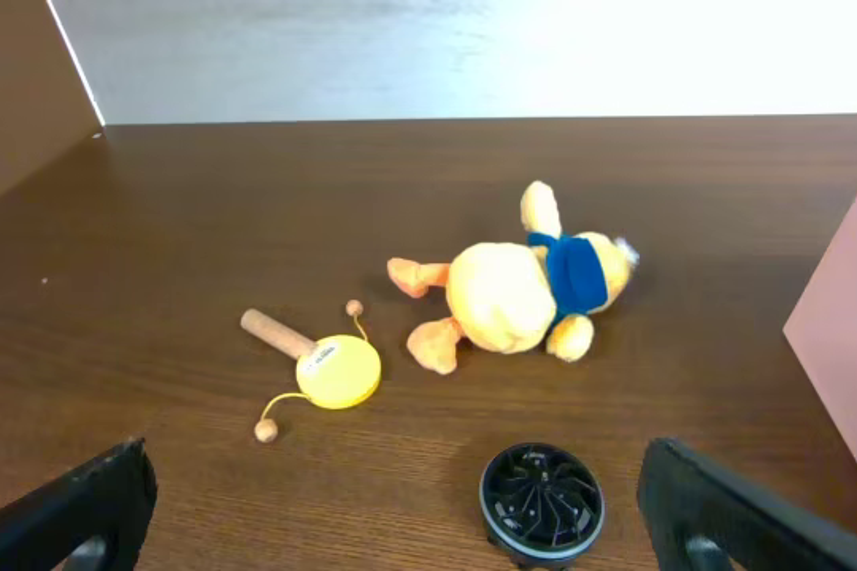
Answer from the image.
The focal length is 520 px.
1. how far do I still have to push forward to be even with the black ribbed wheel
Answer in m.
0.087 m
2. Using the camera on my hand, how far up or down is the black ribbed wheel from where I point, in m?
0.103 m down
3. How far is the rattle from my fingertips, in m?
0.216 m
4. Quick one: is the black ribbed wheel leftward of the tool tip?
nope
